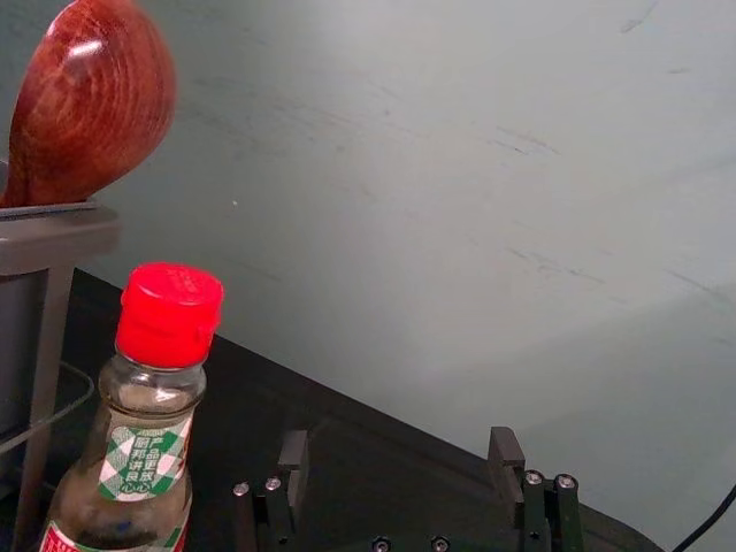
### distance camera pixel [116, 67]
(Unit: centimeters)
It's 13.7 centimeters away.

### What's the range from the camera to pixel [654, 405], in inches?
I'd say 26.1 inches.

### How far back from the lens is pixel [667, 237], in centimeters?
I'd estimate 59.9 centimeters.

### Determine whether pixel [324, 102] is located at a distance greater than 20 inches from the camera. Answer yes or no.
Yes.

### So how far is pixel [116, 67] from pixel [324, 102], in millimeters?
It's about 545 millimeters.

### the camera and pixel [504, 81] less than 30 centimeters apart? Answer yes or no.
No.

